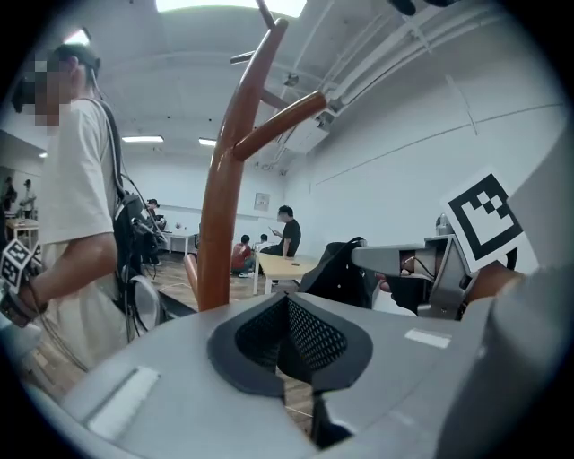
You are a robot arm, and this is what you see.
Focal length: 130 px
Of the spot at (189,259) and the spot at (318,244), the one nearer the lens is the spot at (189,259).
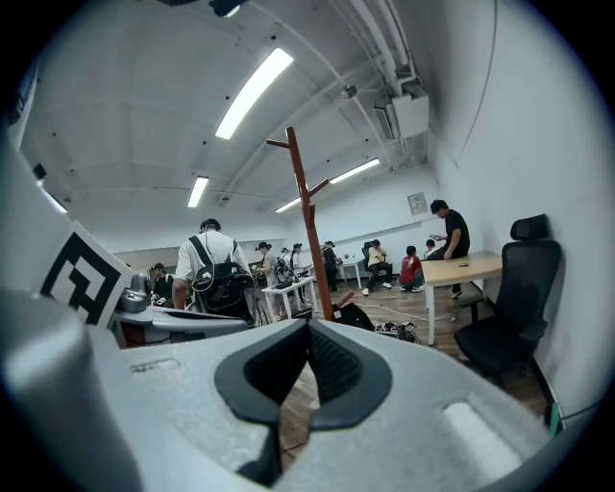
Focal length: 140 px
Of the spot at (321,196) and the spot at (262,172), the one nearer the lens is the spot at (262,172).
